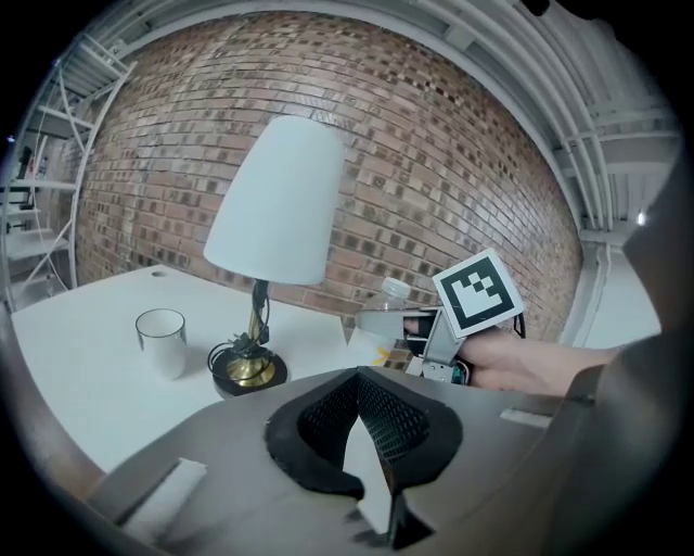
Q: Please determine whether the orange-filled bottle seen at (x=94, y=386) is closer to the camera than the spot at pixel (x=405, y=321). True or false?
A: can't see any orange-filled bottle
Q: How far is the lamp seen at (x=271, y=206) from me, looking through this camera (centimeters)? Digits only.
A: 13.6
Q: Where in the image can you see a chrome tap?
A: not found
